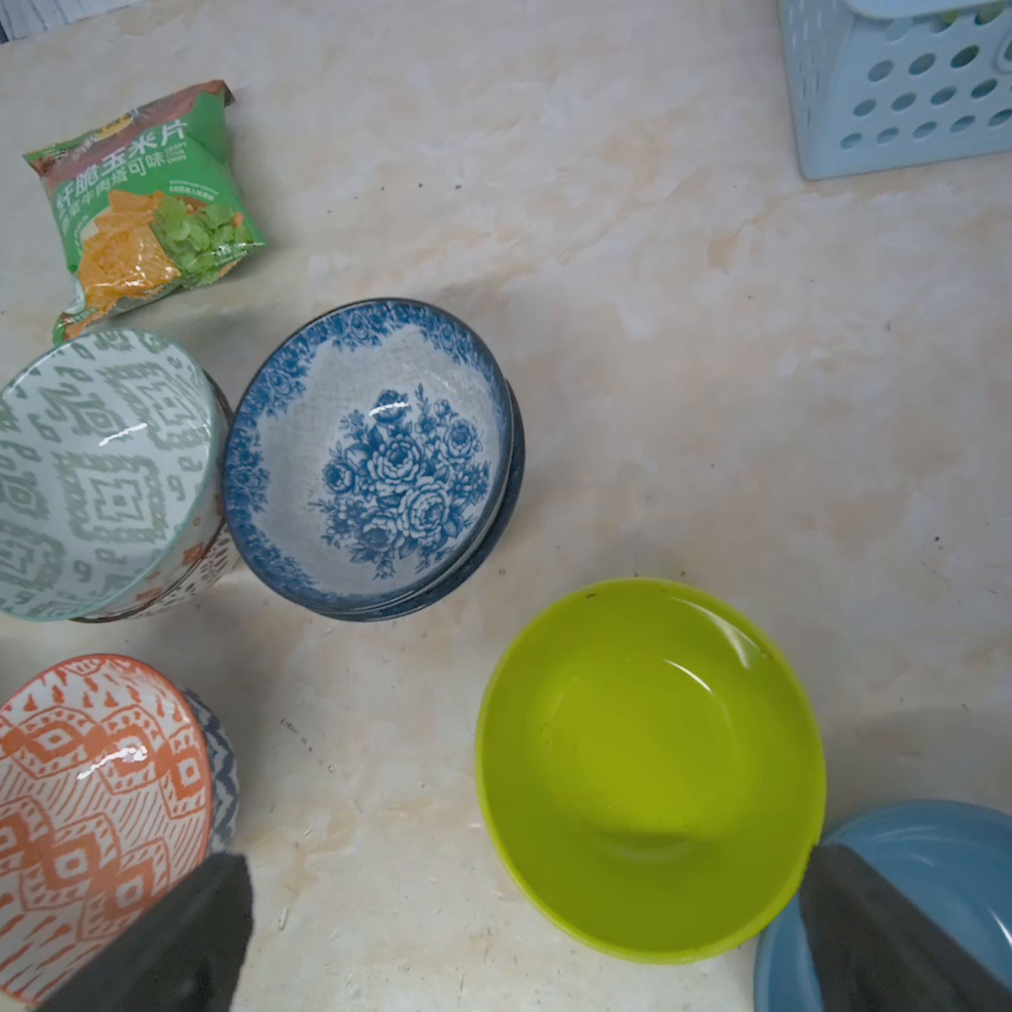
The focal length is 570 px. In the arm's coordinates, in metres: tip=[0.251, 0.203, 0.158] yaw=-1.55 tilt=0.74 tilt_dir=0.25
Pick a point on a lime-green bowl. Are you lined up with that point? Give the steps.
Lime-green bowl: pixel (649, 771)
Spot straight below the gripper: (591, 758)
Gap right in the picture: about 0.022 m
Gap up in the picture: about -0.003 m
Picture right, in the arm's axes = (cos(yaw), sin(yaw)) = (cos(-1.55), sin(-1.55)) = (0.021, -1.000)
Picture up, in the arm's axes = (-sin(yaw), cos(yaw)) = (1.000, 0.021)
Move = gap right * picture right + gap up * picture up = 0.022 * (0.021, -1.000) + (-0.003) * (1.000, 0.021) = (-0.003, -0.022) m
New position = tip + move = (0.251, 0.203) + (-0.003, -0.022) = (0.248, 0.181) m
Distance to move = sqrt((-0.003)^2 + (-0.022)^2) = 0.022 m
Lined up (within 0.02 m)? 0.022 >= 0.02, so no
